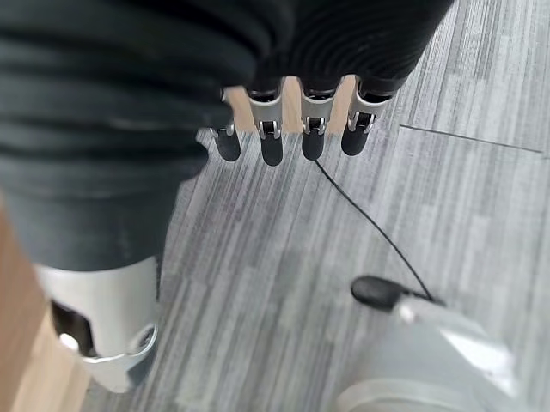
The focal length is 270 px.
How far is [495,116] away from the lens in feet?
1.958

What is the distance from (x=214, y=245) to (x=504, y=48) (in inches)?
31.77

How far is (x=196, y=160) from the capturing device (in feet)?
0.221

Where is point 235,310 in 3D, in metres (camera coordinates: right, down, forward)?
(-0.054, 0.202, 0.601)

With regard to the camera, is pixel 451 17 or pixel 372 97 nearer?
pixel 372 97

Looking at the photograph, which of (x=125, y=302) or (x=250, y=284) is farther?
(x=250, y=284)

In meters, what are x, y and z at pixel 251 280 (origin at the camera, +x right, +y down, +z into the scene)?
(-0.021, 0.138, 0.610)

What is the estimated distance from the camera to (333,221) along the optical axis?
61.3 cm

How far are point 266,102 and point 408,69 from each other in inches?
2.80

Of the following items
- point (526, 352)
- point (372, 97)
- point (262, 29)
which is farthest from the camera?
point (526, 352)

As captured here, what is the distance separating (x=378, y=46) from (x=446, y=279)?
2.039 feet

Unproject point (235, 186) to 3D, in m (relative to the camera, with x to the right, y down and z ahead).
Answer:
(-0.062, -0.079, 0.661)

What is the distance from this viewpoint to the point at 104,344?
7.5cm

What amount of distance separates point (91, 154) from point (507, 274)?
735 mm

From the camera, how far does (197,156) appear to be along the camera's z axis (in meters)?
0.067

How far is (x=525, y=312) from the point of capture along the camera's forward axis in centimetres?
52.9

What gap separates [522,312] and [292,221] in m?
0.486

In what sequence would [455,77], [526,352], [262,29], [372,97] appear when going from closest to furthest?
1. [262,29]
2. [372,97]
3. [526,352]
4. [455,77]

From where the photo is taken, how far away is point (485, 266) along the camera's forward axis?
55.4 centimetres

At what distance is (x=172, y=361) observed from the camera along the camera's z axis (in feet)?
1.953

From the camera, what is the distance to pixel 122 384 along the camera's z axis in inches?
3.61

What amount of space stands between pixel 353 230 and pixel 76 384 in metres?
0.671
